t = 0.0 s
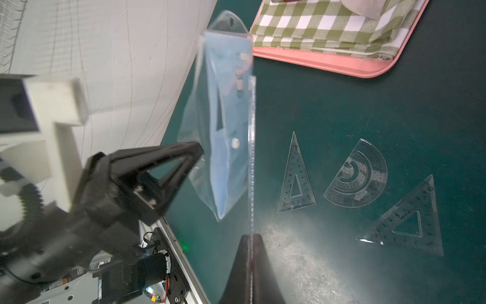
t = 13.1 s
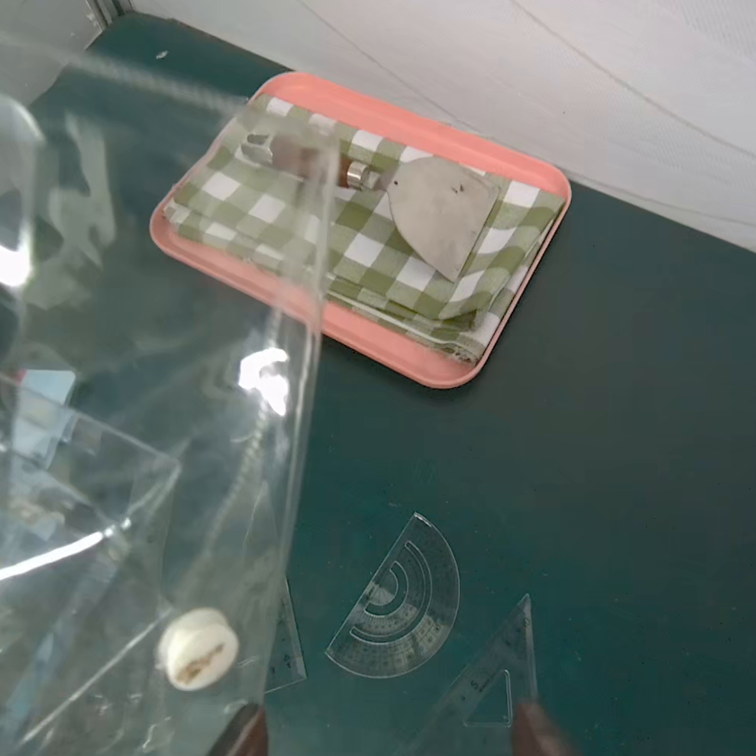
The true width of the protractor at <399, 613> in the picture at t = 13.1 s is 5.8 cm.
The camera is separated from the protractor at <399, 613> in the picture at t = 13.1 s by 32.6 cm.
